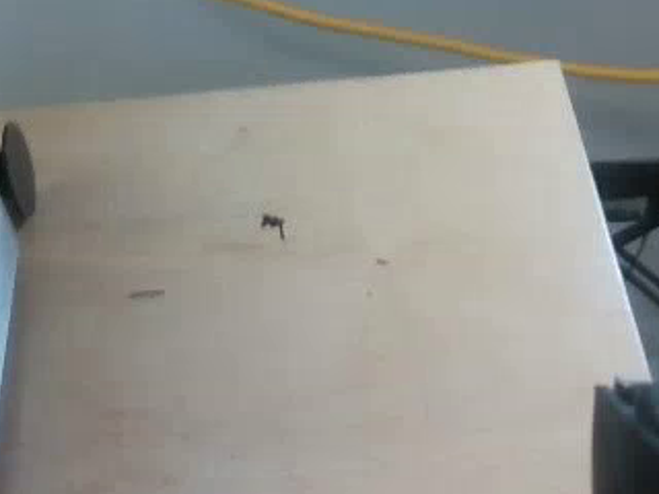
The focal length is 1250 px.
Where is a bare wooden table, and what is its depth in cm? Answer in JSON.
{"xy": [328, 377], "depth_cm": 56.7}
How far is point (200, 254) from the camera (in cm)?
62.4
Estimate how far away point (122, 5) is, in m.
1.14
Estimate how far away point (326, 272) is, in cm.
60.8
